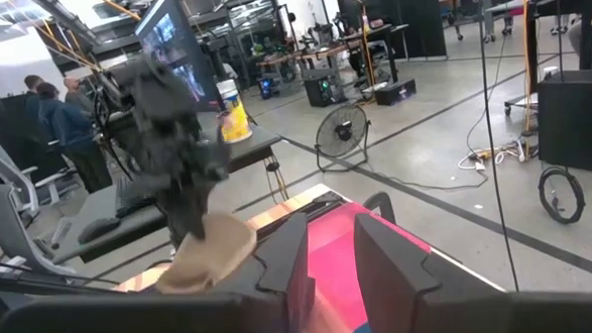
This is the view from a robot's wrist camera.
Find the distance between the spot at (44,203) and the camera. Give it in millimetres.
3441 mm.

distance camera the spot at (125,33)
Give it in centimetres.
467.5 cm.

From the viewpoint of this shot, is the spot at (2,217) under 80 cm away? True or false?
False.

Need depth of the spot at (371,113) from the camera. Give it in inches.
173.1 in.

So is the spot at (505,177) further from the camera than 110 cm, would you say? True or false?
True.

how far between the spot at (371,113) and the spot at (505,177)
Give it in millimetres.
2355 mm.

